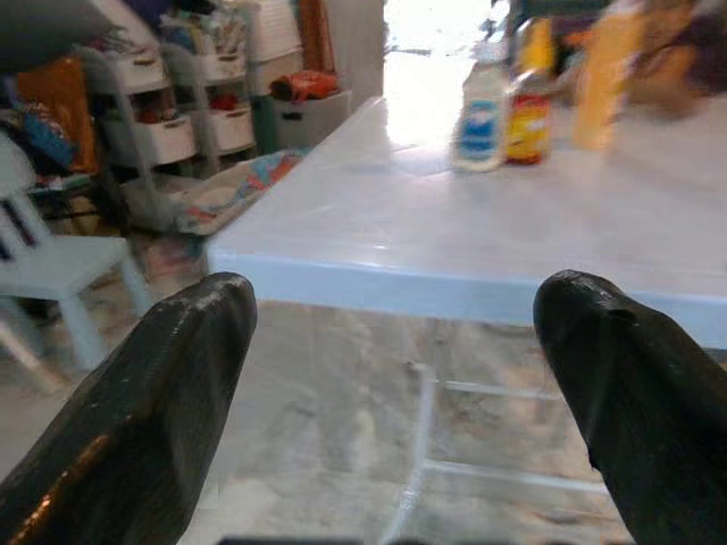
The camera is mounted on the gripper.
Q1. The spot at pixel [339, 198] vs the spot at pixel [510, 251]: is the first one nearer the camera?
A1. No.

Q2. I'd like the distance from the camera to the spot at pixel [506, 487].
A2. 100.6 cm.

Q3. Which is closer to the camera if you compare the spot at pixel [376, 166] and the spot at pixel [223, 525]?
A3. The spot at pixel [376, 166].

